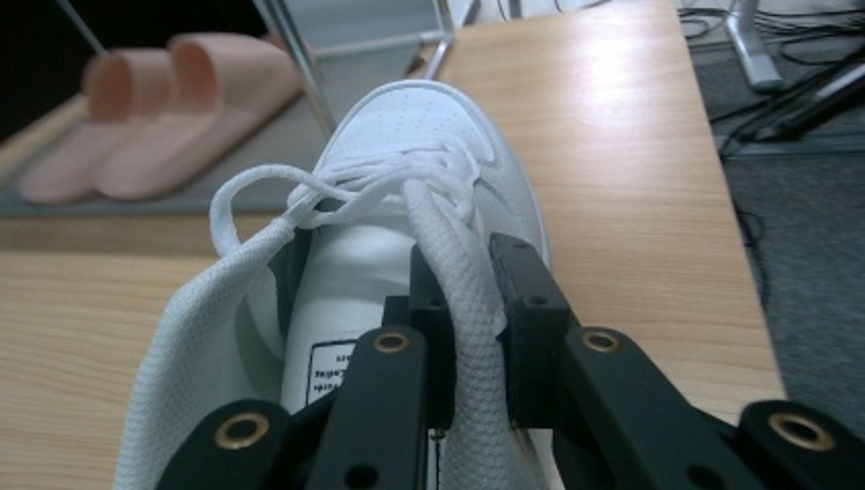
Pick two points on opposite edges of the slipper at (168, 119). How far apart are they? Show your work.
Actual size ≈ 19.4 cm
Opposite edges: (96, 176), (267, 43)
Size in the image = √((267 - 96)² + (176 - 43)²) = 217 px
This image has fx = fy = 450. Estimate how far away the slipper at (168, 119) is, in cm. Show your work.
Distance = focal length · actual size / size in the image = 450 · 19.4 / 217 = 40.2 cm
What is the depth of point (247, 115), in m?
0.402
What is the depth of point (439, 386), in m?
0.080
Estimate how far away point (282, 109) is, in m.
0.436
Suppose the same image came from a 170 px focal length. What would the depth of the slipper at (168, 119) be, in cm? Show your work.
Distance = focal length · actual size / size in the image = 170 · 19.4 / 217 = 15.2 cm
